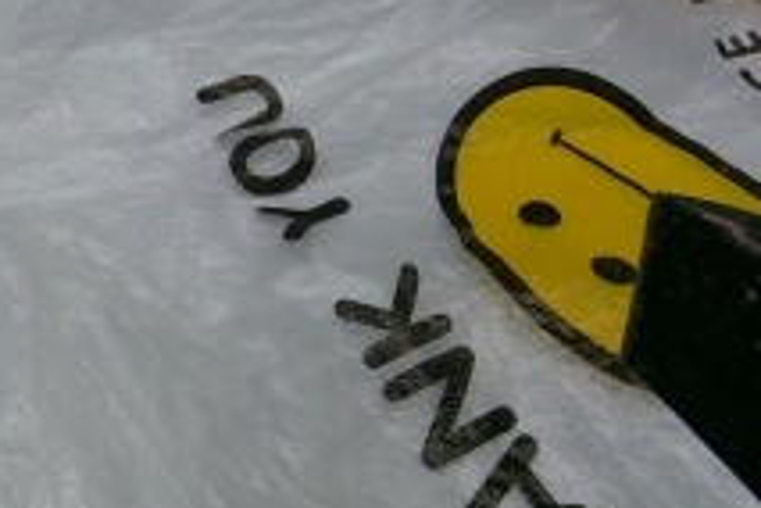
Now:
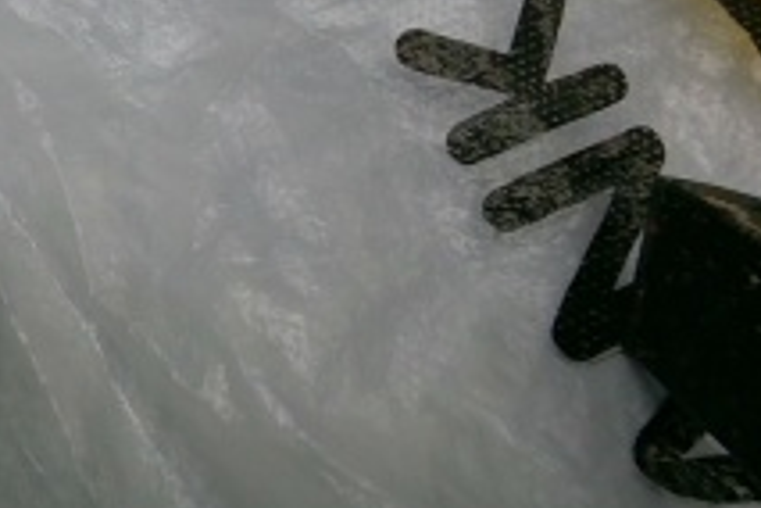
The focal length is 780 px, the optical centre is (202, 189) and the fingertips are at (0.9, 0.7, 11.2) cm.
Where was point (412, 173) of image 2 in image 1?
[346, 373]
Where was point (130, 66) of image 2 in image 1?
[198, 323]
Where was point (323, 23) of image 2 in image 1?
[296, 296]
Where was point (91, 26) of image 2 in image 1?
[175, 302]
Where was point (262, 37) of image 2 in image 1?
[265, 304]
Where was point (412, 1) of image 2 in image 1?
[341, 283]
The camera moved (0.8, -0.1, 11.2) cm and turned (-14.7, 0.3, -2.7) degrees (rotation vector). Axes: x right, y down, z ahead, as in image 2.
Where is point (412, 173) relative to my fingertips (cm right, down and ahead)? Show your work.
Match in image 1: (346, 373)
Lens distortion: small
With the camera's turn undone = (346, 373) rotated by (14.7, -0.3, 2.7) degrees = (334, 176)
Parallax in x = 334 - 412 = -78 px
Pixels from centre = 334 - 202 = 132 px
Depth = (focal length * move right - pixels from centre * move ahead) / parallax = (780 * 0.8 - 132 * 11.2) / (-78) = (624 - 1478.4) / (-78) = -854.4 / (-78) = 11.0 cm
Right of the camera = (x - centre x) * depth / focal length = (412 - 202) * 11.0 / 780 = 3.0 cm
Down from the camera = (y - centre y) * depth / focal length = (173 - 189) * 11.0 / 780 = -0.2 cm
From the fingertips = (right, down, depth) - fingertips = (3.0, -0.2, 11.0) - (0.9, 0.7, 11.2) = (2.1, -0.9, -0.2) cm
Would the fingertips close on that exact spot? maybe
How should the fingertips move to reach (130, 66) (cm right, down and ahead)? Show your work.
Match in image 1: (198, 323)
Lens distortion: small
With the camera's turn undone = (198, 323) rotated by (14.7, -0.3, 2.7) degrees = (192, 121)
Parallax in x = 192 - 130 = 62 px
Pixels from centre = 192 - 202 = -10 px
Depth = (focal length * move right - pixels from centre * move ahead) / parallax = (780 * 0.8 - (-10) * 11.2) / 62 = (624 - (-112)) / 62 = 736 / 62 = 11.9 cm
Right of the camera = (x - centre x) * depth / focal length = (130 - 202) * 11.9 / 780 = -1.1 cm
Down from the camera = (y - centre y) * depth / focal length = (66 - 189) * 11.9 / 780 = -1.9 cm
From the fingertips = (right, down, depth) - fingertips = (-1.1, -1.9, 11.9) - (0.9, 0.7, 11.2) = (-2.0, -2.6, 0.7) cm
Would the fingertips close on that exact spot? no
